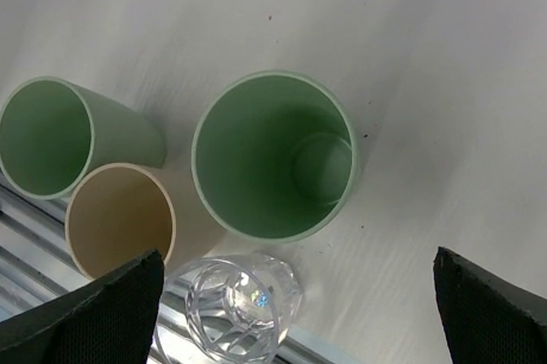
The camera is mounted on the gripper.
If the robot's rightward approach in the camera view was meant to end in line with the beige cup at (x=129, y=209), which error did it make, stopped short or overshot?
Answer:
overshot
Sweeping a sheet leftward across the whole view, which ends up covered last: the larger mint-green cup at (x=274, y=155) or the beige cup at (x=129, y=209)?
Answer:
the beige cup
